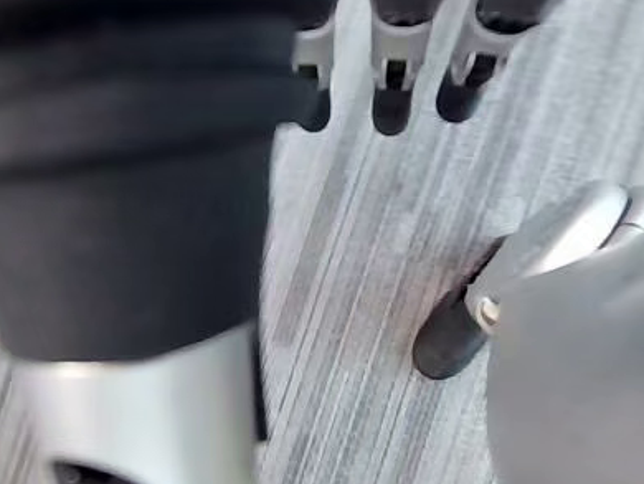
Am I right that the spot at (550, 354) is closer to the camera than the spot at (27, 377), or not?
No
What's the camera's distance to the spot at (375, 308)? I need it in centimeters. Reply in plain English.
The photo places the spot at (375, 308) at a depth of 56.8 cm.
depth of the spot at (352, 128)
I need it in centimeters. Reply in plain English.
Measured from the camera, the spot at (352, 128) is 61.6 cm away.
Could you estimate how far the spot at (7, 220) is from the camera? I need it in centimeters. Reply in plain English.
The depth of the spot at (7, 220) is 5.0 cm.
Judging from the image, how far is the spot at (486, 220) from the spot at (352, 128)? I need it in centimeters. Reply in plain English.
A straight line from the spot at (486, 220) to the spot at (352, 128) would be 19.7 cm long.
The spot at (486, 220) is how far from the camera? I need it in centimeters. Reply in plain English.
From where the picture was taken, the spot at (486, 220) is about 55.0 cm away.
